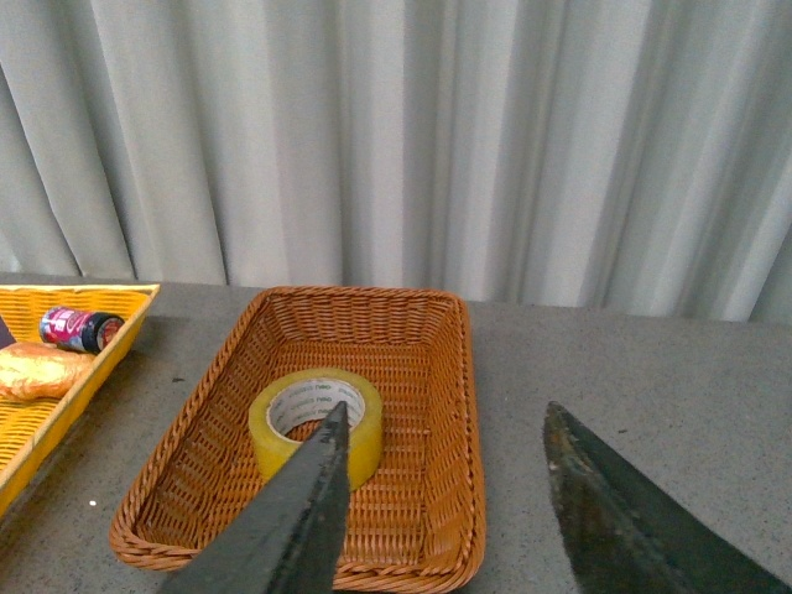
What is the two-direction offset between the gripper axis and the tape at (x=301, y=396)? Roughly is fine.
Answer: In the gripper's own frame, pointing the fingers straight at the tape at (x=301, y=396) calls for a shift of 9 centimeters to the left and 23 centimeters down.
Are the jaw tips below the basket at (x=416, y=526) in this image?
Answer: No.
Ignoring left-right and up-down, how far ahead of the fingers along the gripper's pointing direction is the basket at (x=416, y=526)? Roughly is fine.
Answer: The remaining forward travel before the fingers are even with the basket at (x=416, y=526) is 16 centimeters.
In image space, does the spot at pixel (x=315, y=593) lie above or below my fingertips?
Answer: The spot at pixel (x=315, y=593) appears below the fingertips in the 2D image.
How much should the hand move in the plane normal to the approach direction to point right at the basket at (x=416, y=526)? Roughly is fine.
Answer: The alignment correction needed for the basket at (x=416, y=526) in the tool frame is 1 centimeter to the right and 27 centimeters down.
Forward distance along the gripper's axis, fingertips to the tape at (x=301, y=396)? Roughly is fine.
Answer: Only counting the approach direction, the tape at (x=301, y=396) is forward of the fingertip plane by 27 centimeters.
